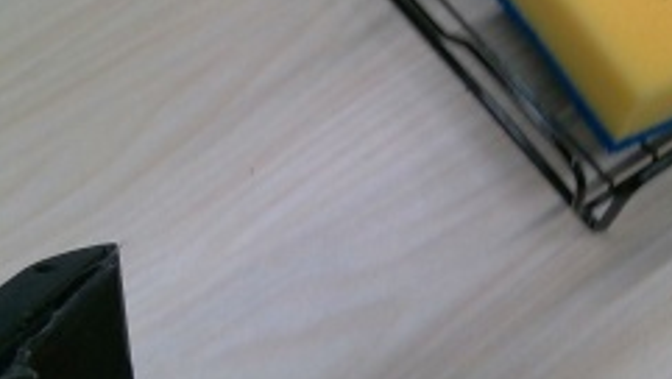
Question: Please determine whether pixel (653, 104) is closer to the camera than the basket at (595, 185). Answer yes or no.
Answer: yes

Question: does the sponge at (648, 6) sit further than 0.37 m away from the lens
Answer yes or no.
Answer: no

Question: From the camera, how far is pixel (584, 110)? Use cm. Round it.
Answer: ~19 cm

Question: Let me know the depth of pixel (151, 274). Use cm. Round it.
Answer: ~23 cm

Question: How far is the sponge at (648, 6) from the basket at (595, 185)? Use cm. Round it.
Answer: ~7 cm

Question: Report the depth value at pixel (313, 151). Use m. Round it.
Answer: ~0.25 m

